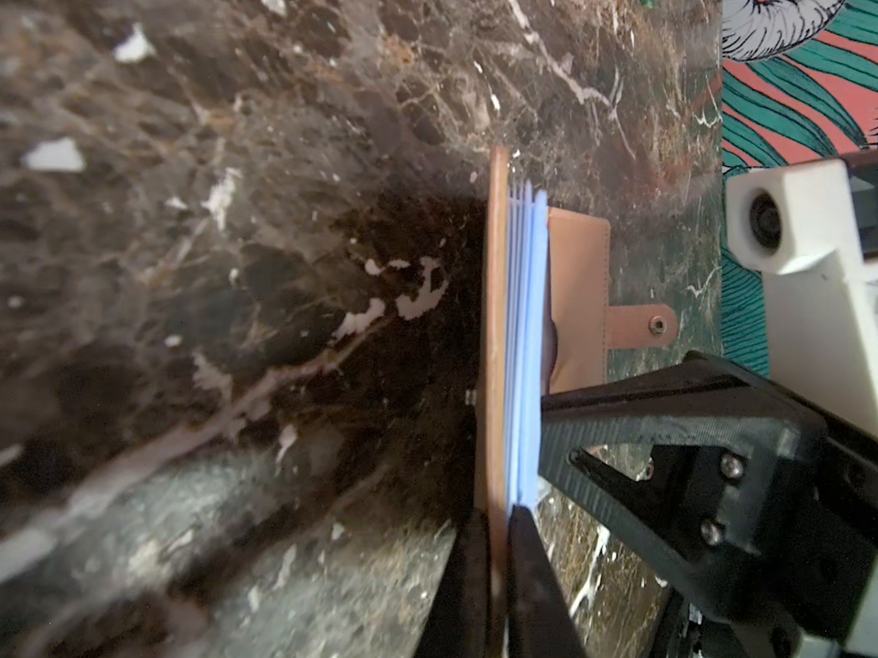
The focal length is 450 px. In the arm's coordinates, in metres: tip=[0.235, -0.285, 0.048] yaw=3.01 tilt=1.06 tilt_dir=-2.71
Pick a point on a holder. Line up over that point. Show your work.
Holder: pixel (580, 285)
Going straight down, the gripper lands at: (374, 493)
Gap right in the picture ~ 0.105 m
Gap up in the picture ~ 0.049 m
Picture right, in the arm's axes = (cos(yaw), sin(yaw)) = (cos(3.01), sin(3.01)) = (-0.991, 0.131)
Picture up, in the arm's axes = (-sin(yaw), cos(yaw)) = (-0.131, -0.991)
Move = gap right * picture right + gap up * picture up = 0.105 * (-0.991, 0.131) + 0.049 * (-0.131, -0.991) = (-0.110, -0.035) m
Goal = tip + move = (0.235, -0.285) + (-0.110, -0.035) = (0.125, -0.320) m
Distance to move = sqrt((-0.110)**2 + (-0.035)**2) = 0.115 m
Lined up before moving (within 0.02 m)? 0.115 >= 0.02, so no
